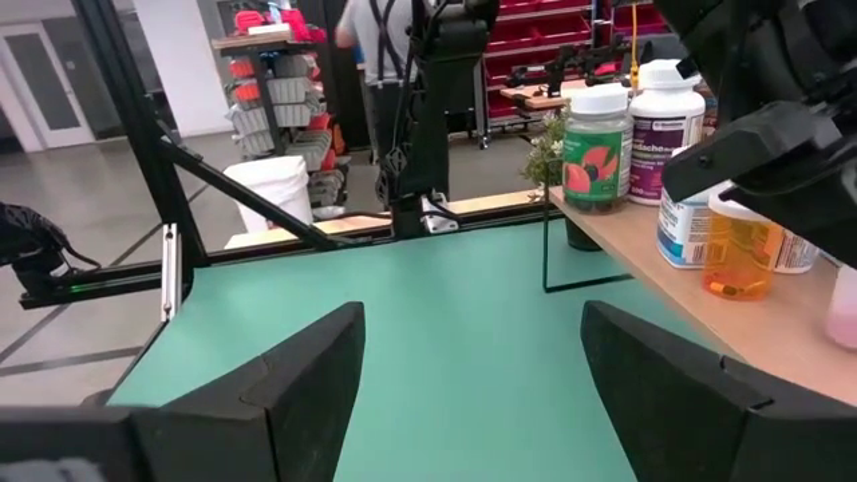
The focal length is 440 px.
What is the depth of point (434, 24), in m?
0.445
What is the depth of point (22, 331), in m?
2.202
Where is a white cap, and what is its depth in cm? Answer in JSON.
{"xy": [603, 99], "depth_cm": 39.2}
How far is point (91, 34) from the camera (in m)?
0.554
